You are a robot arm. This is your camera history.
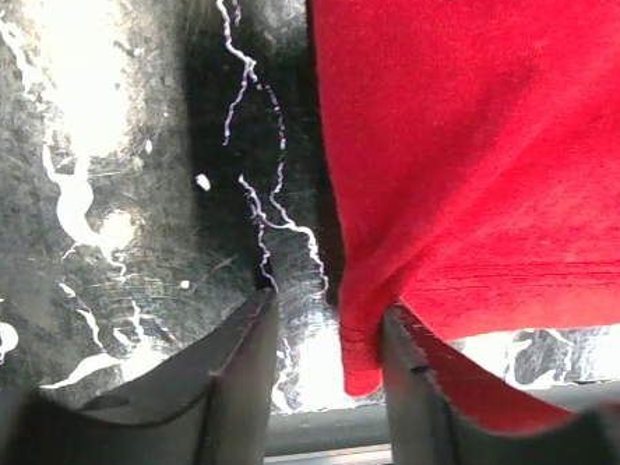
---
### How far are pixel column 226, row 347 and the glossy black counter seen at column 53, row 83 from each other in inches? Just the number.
2.7

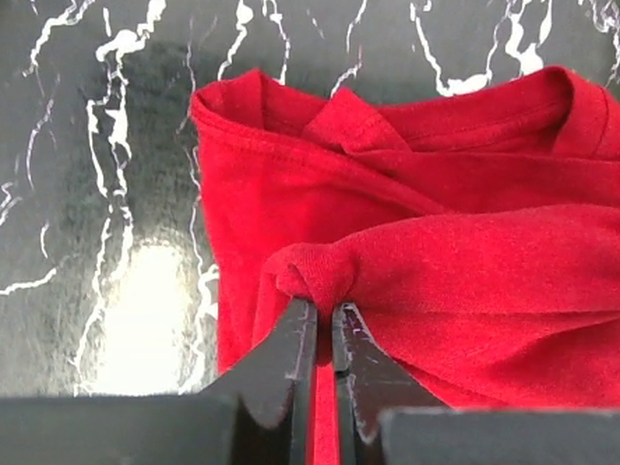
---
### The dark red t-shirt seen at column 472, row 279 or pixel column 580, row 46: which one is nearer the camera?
dark red t-shirt seen at column 472, row 279

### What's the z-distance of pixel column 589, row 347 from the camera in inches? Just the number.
7.2

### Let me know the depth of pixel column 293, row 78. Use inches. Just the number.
10.3

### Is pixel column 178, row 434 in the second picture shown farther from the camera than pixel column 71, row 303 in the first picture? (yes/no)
no

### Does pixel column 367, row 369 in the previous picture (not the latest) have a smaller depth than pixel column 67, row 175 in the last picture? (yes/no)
yes

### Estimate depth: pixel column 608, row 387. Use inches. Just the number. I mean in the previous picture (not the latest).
7.5

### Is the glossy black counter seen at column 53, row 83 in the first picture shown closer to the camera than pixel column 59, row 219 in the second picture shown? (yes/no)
yes

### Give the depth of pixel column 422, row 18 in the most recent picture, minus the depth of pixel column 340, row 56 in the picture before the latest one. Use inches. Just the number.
5.4

